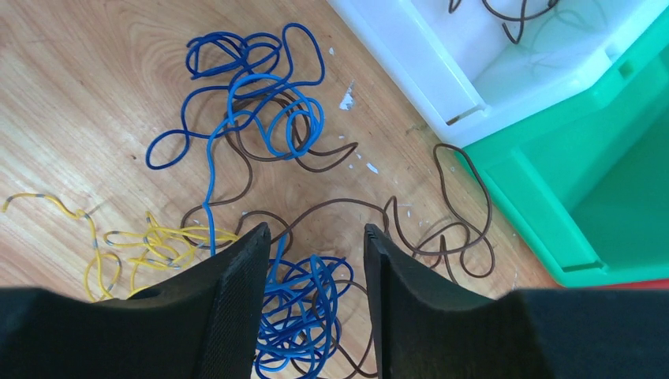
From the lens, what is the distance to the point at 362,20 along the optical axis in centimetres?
15.6

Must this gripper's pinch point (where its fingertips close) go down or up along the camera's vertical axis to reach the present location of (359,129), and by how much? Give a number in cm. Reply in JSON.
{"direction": "up", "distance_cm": 5.4}

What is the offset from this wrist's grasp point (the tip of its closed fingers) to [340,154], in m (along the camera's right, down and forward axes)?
(0.011, -0.039, 0.049)

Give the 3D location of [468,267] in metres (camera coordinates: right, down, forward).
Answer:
(0.093, 0.054, 0.230)

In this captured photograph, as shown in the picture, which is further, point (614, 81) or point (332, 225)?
point (332, 225)

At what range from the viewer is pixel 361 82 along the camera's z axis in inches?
7.68

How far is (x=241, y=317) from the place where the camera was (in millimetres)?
93

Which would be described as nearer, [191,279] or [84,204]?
[191,279]

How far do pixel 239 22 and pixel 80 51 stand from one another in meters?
0.077

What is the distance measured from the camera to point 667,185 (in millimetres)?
202

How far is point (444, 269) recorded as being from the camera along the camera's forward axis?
0.226 m

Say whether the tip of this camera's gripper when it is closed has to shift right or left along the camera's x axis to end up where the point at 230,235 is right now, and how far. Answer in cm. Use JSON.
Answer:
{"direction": "left", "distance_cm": 5.1}

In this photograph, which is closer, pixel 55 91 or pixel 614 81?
pixel 614 81

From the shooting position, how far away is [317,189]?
7.81 inches

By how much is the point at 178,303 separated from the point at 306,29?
0.526ft

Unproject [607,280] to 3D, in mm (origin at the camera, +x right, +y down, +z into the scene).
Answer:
(160, 54, 195)

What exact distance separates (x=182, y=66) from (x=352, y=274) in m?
0.151

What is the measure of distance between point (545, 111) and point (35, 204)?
0.247 meters

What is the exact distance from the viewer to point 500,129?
164 mm

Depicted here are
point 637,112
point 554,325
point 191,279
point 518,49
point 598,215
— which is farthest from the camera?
point 637,112

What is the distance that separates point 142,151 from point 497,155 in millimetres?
183

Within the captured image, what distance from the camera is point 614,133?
0.780 ft

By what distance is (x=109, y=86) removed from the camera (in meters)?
0.167

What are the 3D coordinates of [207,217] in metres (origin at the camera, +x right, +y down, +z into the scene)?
(-0.068, 0.016, 0.187)

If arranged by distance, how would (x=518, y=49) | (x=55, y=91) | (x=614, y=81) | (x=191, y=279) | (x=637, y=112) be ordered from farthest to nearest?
(x=637, y=112) > (x=518, y=49) > (x=55, y=91) > (x=614, y=81) > (x=191, y=279)

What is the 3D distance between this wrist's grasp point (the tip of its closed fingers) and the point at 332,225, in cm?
5.5

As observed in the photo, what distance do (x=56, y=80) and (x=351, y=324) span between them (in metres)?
0.208
